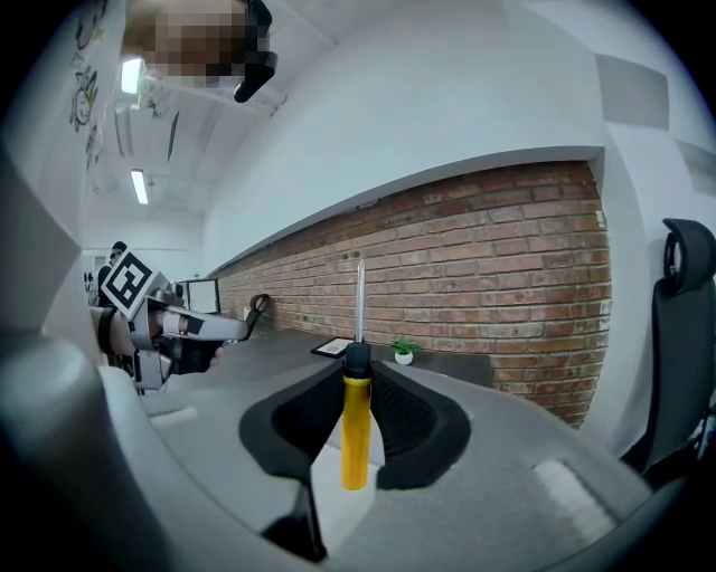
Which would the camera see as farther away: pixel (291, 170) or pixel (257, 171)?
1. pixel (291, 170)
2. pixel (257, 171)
2

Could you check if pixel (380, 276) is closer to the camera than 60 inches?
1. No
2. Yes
2

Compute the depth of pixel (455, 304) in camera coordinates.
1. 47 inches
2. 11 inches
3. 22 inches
3

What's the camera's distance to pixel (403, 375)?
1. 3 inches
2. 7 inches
1

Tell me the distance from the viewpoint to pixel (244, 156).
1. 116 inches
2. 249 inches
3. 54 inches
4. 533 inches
3

